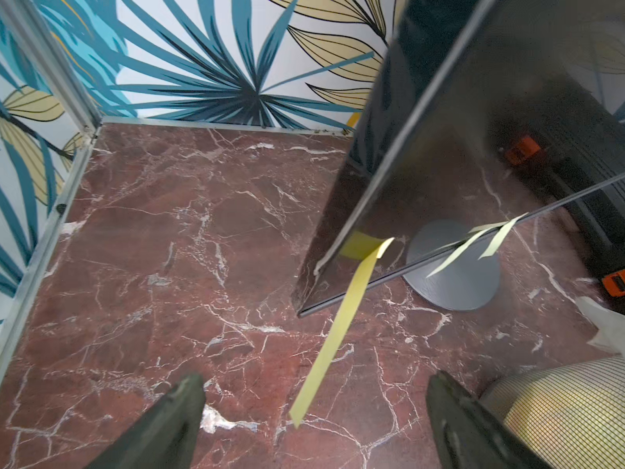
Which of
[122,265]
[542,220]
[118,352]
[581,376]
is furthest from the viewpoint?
[542,220]

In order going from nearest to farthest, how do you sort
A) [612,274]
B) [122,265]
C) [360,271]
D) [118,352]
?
1. [360,271]
2. [118,352]
3. [122,265]
4. [612,274]

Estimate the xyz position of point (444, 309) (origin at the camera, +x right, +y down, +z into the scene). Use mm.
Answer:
(209, 111, 414)

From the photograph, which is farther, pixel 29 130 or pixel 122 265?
pixel 29 130

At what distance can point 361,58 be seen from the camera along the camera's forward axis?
471 millimetres

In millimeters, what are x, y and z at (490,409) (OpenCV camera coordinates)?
(227, 209, 334)

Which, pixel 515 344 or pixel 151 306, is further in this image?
pixel 515 344

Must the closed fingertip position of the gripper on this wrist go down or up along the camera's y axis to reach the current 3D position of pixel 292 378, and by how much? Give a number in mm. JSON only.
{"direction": "down", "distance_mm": 123}

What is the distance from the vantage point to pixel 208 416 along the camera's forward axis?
1.006 ft

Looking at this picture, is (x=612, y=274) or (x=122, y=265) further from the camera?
(x=612, y=274)

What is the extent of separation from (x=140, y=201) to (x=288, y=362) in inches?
12.88

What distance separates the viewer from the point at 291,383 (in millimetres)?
335

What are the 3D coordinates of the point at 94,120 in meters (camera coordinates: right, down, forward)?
(-0.414, -0.203, 0.501)

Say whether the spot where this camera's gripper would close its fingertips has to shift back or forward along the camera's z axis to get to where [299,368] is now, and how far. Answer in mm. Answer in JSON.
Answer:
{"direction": "forward", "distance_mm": 249}

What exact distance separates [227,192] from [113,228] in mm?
171

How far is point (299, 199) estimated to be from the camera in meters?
0.471

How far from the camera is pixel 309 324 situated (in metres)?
0.372

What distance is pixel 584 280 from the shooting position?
0.485 m

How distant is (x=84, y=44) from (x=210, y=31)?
19.9 cm

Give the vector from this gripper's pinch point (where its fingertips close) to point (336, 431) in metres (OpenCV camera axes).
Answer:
(0.028, 0.173, 0.223)

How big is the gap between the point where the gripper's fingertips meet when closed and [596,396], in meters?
0.289

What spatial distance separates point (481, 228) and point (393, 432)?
10.36 inches

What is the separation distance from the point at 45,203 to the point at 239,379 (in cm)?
41.7

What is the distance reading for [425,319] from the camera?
0.402m

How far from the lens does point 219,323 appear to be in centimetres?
35.5

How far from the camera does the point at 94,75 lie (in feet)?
1.489

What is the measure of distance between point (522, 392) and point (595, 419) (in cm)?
9.2
